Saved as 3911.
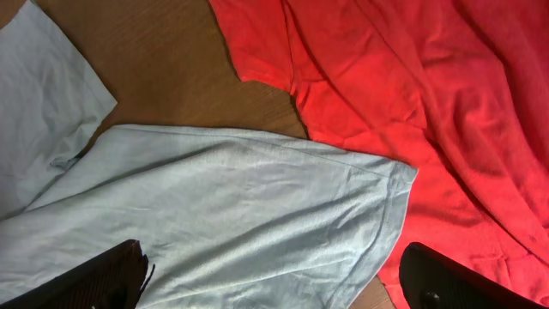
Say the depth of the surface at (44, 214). In camera coordinates, the surface at (44, 214) has a depth of 33.2 cm.
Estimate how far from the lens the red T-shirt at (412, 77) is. The photo places the red T-shirt at (412, 77) at a depth of 28.5 cm.
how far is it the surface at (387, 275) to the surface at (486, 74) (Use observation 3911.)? The surface at (387, 275) and the surface at (486, 74) sit about 23.5 cm from each other.
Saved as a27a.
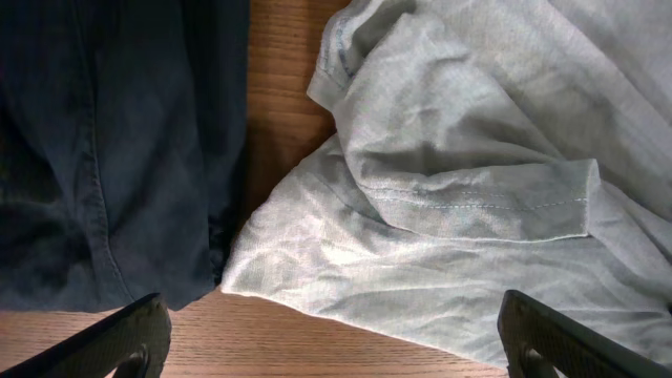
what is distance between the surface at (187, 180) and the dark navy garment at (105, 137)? Taking depth into account, the surface at (187, 180) and the dark navy garment at (105, 137) are 3.4 cm apart.
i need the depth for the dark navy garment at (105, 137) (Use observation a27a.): Looking through the camera, the dark navy garment at (105, 137) is about 13.0 cm away.
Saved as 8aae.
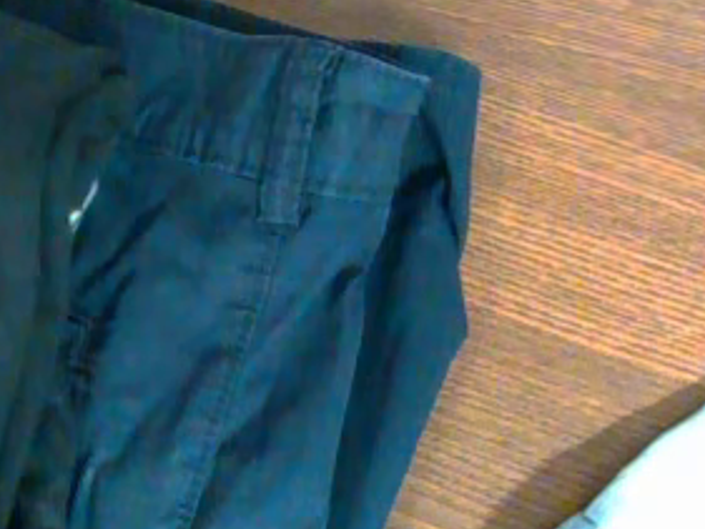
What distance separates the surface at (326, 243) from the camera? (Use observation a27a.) The surface at (326, 243) is at a depth of 16.1 cm.
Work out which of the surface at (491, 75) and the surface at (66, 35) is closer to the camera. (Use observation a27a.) Comparing how far the surface at (491, 75) and the surface at (66, 35) are from the camera, the nearer is the surface at (66, 35).
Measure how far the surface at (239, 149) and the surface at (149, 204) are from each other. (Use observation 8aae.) In the real scene, the surface at (239, 149) and the surface at (149, 204) are separated by 3.1 cm, point to point.
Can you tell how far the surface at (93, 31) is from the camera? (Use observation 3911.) The surface at (93, 31) sits 32.3 cm from the camera.
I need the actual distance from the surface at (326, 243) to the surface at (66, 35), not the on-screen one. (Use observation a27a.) As the crow flies, the surface at (326, 243) to the surface at (66, 35) is 12.8 cm.
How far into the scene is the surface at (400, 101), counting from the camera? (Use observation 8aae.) Seen from the camera, the surface at (400, 101) lies at a depth of 22.6 cm.
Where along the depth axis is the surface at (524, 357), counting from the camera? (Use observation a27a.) Relative to the camera, the surface at (524, 357) sits at a depth of 8.4 cm.
